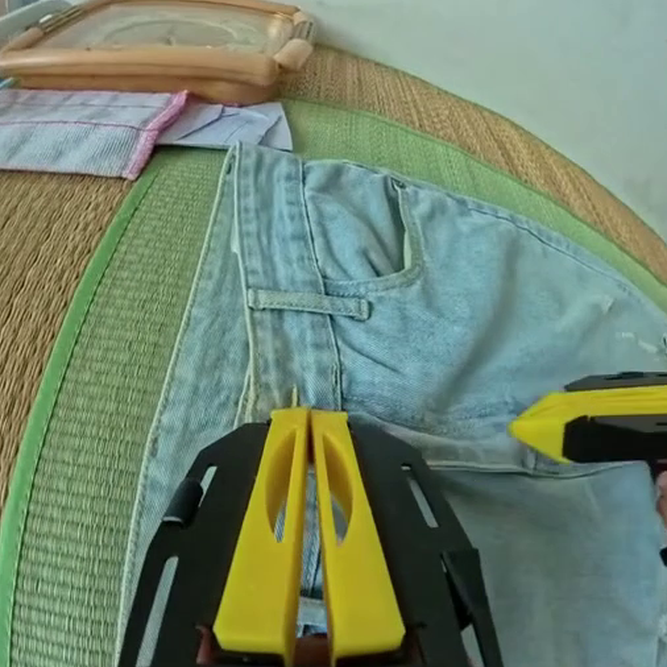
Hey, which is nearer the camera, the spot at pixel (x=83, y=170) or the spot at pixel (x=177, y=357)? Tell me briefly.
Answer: Going with the spot at pixel (x=177, y=357).
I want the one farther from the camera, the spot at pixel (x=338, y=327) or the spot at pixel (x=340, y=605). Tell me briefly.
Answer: The spot at pixel (x=338, y=327) is further.
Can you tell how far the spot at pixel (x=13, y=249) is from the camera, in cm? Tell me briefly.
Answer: The depth is 22.1 centimeters.
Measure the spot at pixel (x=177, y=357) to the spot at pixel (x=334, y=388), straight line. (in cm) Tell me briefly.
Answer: About 9.5 centimeters, straight-line.
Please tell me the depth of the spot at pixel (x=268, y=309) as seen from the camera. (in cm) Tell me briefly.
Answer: Maybe 23.4 centimeters.
